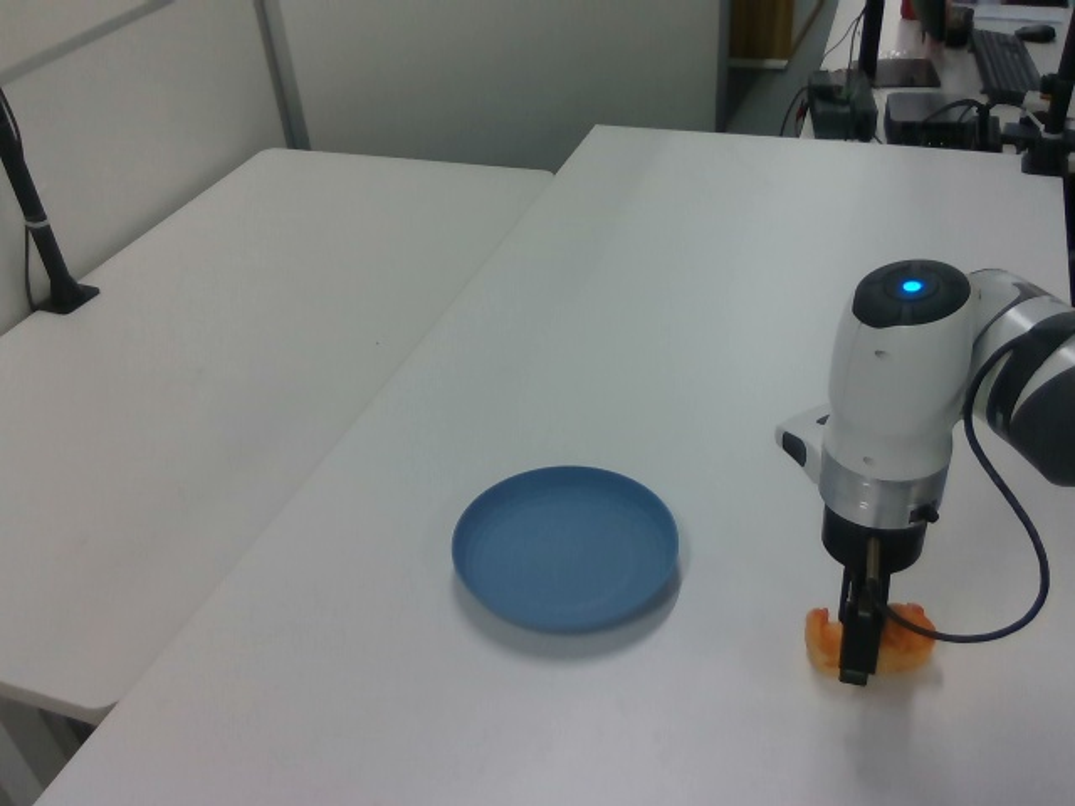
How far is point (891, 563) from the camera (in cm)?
75.6
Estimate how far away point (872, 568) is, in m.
0.760
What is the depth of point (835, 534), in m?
0.766
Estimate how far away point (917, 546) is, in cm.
75.7
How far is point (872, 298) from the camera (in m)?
0.655
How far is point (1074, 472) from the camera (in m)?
0.638
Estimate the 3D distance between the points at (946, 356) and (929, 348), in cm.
1.5
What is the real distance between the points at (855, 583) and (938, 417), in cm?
17.0
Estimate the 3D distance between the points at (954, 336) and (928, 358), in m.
0.021
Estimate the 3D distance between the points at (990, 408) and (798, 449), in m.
0.146
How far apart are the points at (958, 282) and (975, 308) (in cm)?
2.1
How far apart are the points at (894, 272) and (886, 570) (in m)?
0.230
